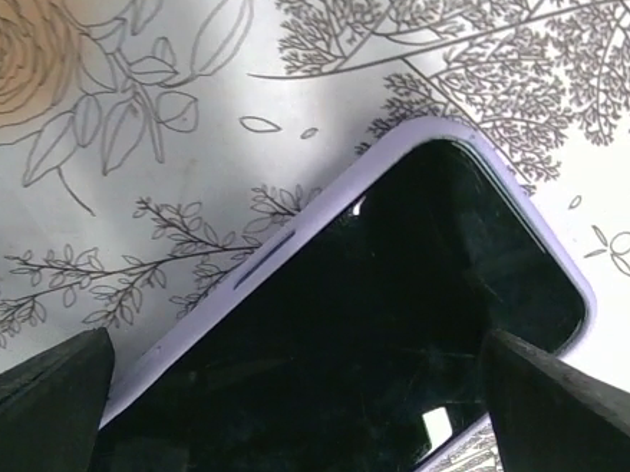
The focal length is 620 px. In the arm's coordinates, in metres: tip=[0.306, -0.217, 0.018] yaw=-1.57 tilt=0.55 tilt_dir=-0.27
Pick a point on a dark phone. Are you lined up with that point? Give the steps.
Dark phone: at (287, 406)
Where the gripper would land: (296, 341)
Error right in the image ≈ -0.002 m
Error up in the image ≈ -0.018 m
Image right, in the arm's axes = (cos(yaw), sin(yaw)) = (cos(-1.57), sin(-1.57)) = (0.001, -1.000)
Image up, in the arm's axes = (-sin(yaw), cos(yaw)) = (1.000, 0.001)
Move = error right * image right + error up * image up = -0.002 * (0.001, -1.000) + (-0.018) * (1.000, 0.001) = (-0.018, 0.002) m
New position = tip + move = (0.306, -0.217) + (-0.018, 0.002) = (0.288, -0.215) m
Distance to move = sqrt((-0.018)^2 + 0.002^2) = 0.018 m
Lined up (within 0.02 m)? 0.018 < 0.02, so yes
